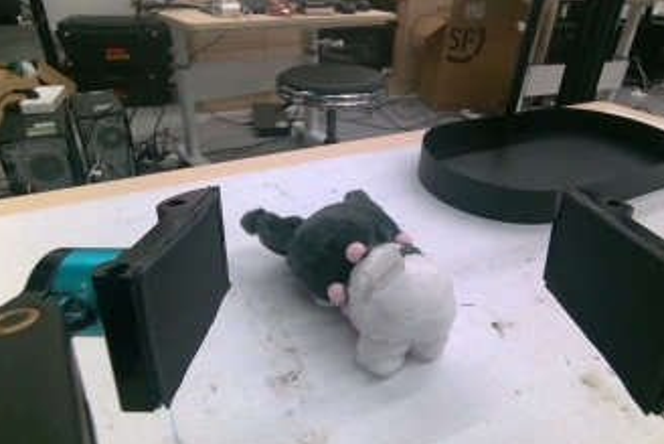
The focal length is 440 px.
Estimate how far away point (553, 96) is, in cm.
238.9
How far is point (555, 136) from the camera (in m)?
0.521
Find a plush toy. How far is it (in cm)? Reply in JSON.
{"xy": [365, 270], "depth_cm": 20.6}
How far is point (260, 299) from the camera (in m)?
0.259
